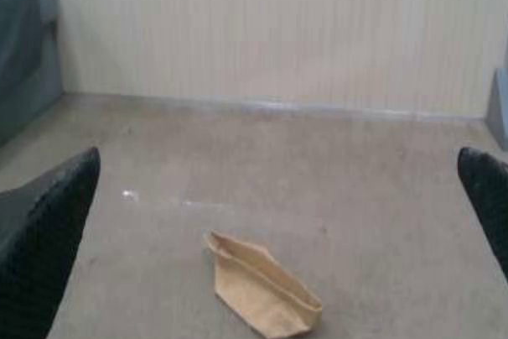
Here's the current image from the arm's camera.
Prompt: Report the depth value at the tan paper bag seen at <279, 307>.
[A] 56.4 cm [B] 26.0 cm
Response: A

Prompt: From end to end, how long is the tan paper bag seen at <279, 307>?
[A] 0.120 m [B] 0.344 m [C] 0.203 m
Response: C

